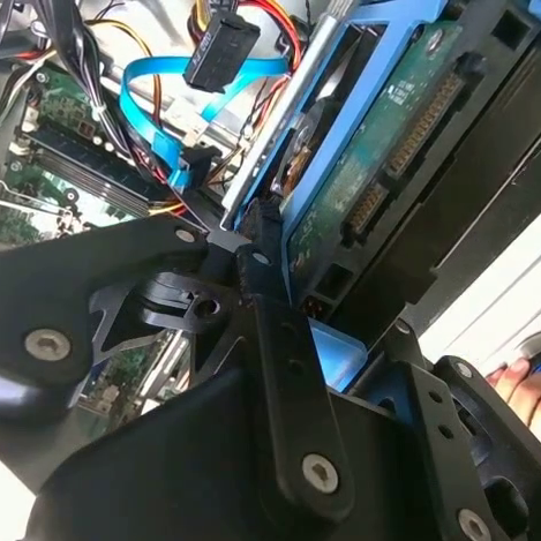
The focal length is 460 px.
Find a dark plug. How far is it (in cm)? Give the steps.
Location: (224, 51)
Endpoints: (199, 42), (242, 65)
Apparent size = sqrt((242 - 199)**2 + (65 - 42)**2) = 49 px
Actual size ~ 1.5 cm
Depth = focal length * actual size / apparent size = 460 * 1.5 / 49 = 14.1 cm
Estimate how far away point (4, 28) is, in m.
0.23
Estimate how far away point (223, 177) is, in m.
0.29
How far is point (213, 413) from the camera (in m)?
0.07
